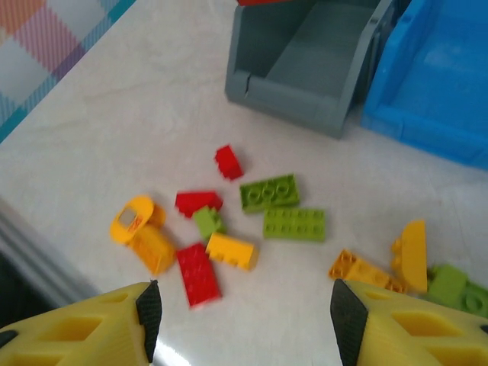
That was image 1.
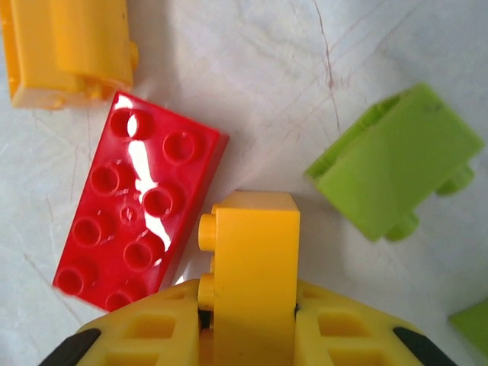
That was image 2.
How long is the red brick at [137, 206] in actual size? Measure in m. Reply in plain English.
Based on the photo, the length of the red brick at [137, 206] is estimated at 0.063 meters.
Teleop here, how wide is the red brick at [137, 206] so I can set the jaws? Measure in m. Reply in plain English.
The width of the red brick at [137, 206] is 0.033 meters.
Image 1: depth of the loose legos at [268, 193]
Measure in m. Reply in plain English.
The range from the camera to the loose legos at [268, 193] is 0.336 meters.
